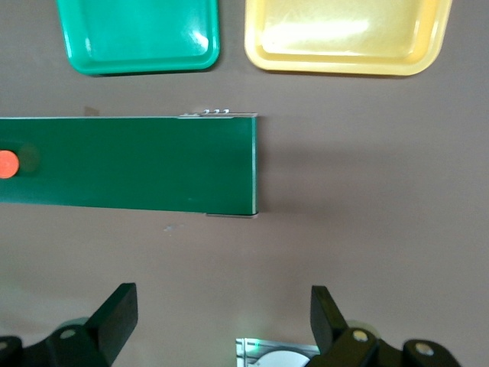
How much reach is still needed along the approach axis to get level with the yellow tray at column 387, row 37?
Approx. 0.283 meters
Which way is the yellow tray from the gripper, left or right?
Right
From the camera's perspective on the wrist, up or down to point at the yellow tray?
Up
